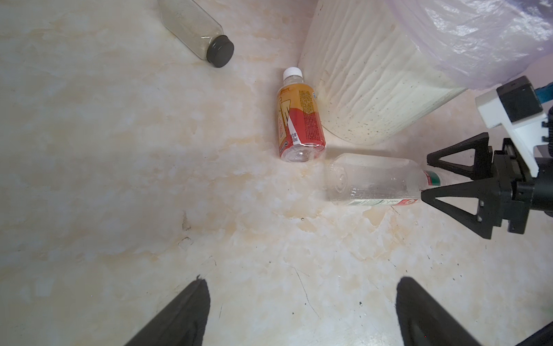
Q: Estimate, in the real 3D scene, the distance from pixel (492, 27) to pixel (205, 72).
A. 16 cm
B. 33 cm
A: B
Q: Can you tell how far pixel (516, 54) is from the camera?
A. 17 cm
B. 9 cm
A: A
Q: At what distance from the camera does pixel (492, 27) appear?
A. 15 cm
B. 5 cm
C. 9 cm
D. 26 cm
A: A
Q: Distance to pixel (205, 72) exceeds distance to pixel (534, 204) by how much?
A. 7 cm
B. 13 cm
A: B
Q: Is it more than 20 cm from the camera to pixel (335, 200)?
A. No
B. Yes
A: B
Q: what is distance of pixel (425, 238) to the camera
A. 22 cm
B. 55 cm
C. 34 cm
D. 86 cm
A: C
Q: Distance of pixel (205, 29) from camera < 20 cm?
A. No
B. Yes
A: A
